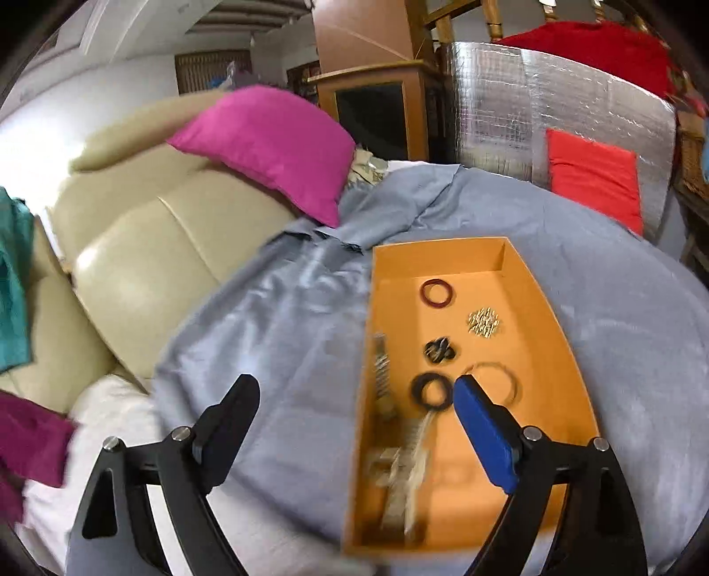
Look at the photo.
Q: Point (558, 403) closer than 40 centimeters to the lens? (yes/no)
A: Yes.
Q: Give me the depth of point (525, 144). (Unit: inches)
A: 30.0 inches.
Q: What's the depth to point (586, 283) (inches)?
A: 14.2 inches.
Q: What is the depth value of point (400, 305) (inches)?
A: 14.5 inches.
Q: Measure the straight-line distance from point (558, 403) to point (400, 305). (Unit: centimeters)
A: 23.8 centimeters.
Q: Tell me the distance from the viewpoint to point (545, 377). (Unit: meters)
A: 0.228 meters.
